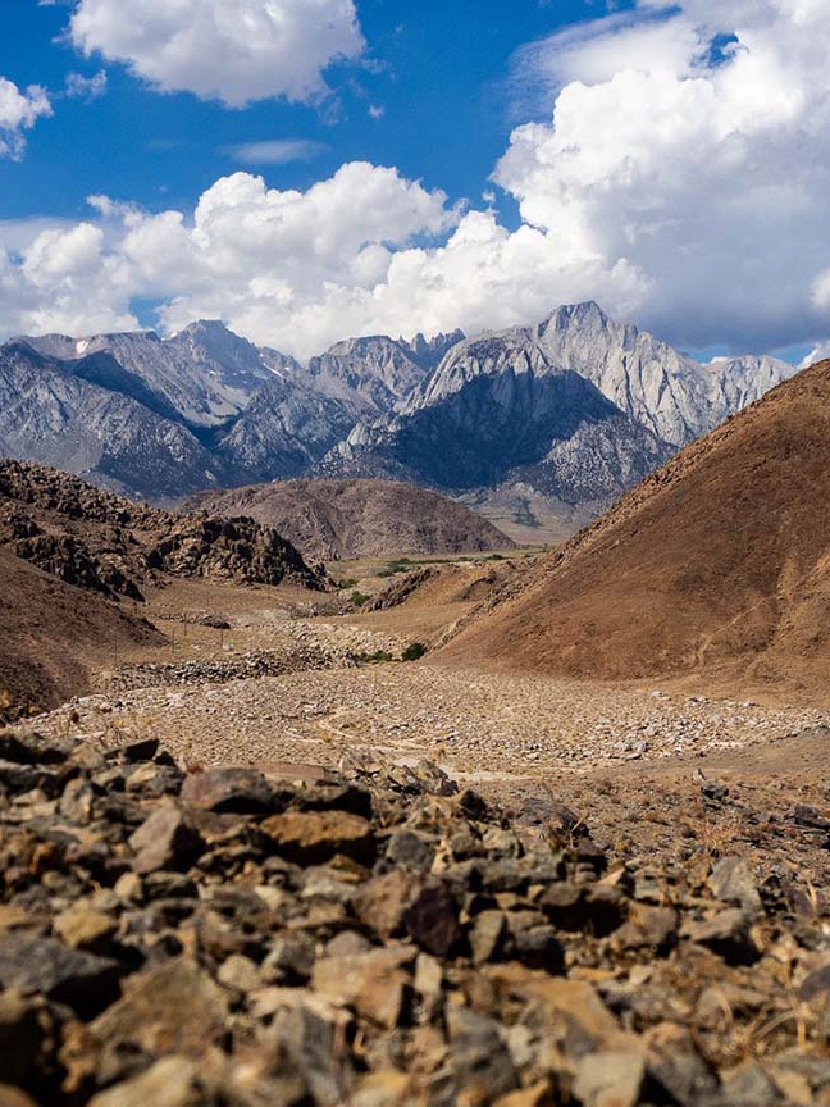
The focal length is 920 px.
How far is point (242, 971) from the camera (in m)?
5.535
